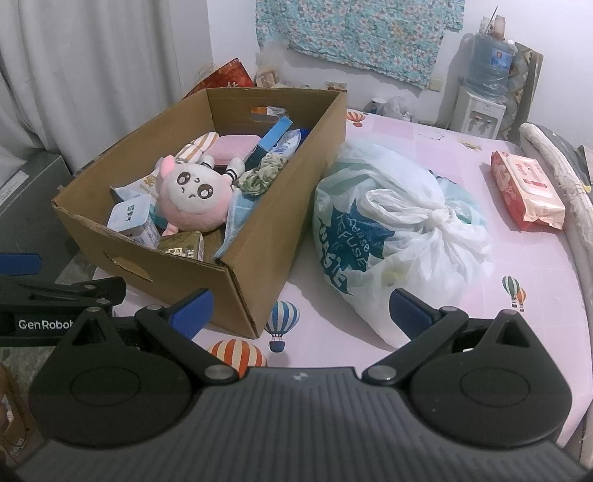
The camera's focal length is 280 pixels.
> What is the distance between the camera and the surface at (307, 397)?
5.0 centimeters
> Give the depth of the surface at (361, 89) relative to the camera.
165.5 centimeters
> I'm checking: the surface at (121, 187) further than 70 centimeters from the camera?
no
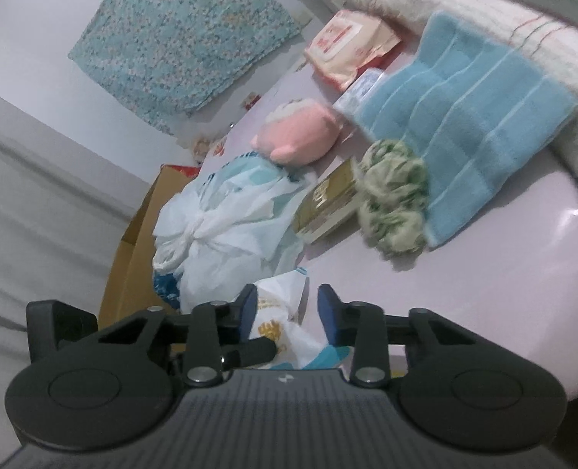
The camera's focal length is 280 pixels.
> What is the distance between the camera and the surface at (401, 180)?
18.6 centimeters
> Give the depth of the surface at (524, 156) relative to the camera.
12.1 centimeters
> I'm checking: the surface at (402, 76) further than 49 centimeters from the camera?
no
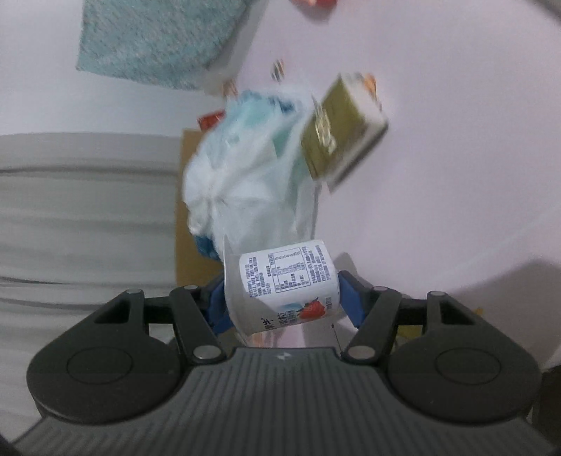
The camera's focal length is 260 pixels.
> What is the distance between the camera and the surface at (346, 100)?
18.1 centimeters
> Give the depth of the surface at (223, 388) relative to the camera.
4.6 centimeters
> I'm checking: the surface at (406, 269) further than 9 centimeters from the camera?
yes
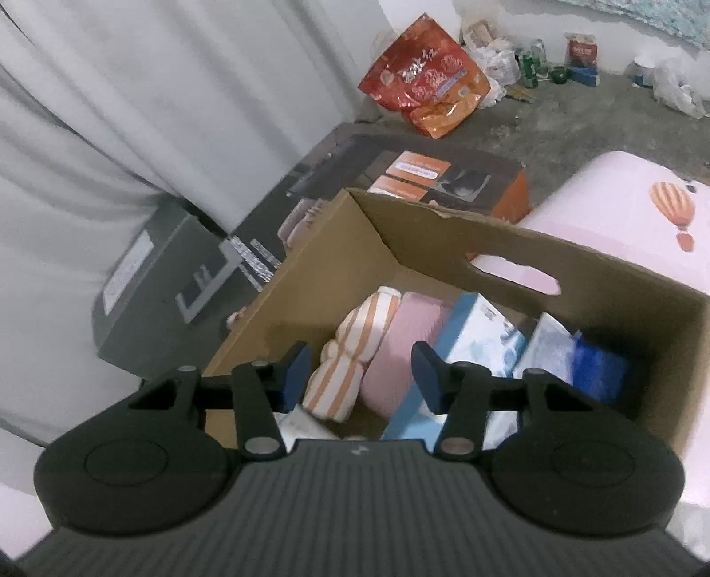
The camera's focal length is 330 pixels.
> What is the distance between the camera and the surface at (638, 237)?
26.0 centimeters
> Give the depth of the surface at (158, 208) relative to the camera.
102.6 centimeters
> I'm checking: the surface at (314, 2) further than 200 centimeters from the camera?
no
